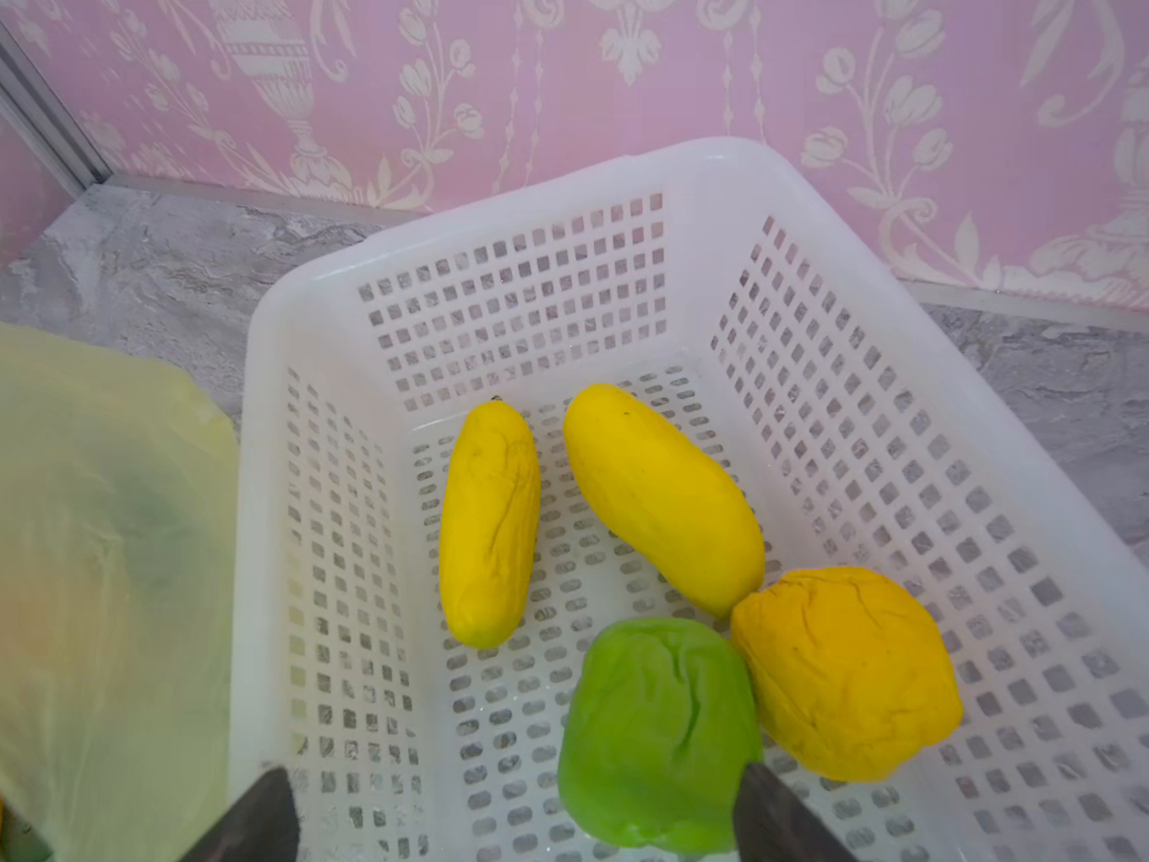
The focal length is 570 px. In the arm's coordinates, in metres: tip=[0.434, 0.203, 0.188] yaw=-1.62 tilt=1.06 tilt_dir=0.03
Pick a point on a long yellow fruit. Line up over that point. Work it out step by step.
Long yellow fruit: pixel (492, 488)
Where the gripper would land: (570, 847)
Gap right in the picture ≈ -0.024 m
Gap up in the picture ≈ 0.133 m
Picture right, in the arm's axes = (cos(yaw), sin(yaw)) = (cos(-1.62), sin(-1.62)) = (-0.049, -0.999)
Picture up, in the arm's axes = (-sin(yaw), cos(yaw)) = (0.999, -0.049)
Move = gap right · picture right + gap up · picture up = -0.024 · (-0.049, -0.999) + 0.133 · (0.999, -0.049) = (0.134, 0.017) m
Goal = tip + move = (0.434, 0.203) + (0.134, 0.017) = (0.568, 0.220) m
Distance to move = √(0.134² + 0.017²) = 0.135 m
Lined up before moving (within 0.02 m)? 0.135 ≥ 0.02, so no
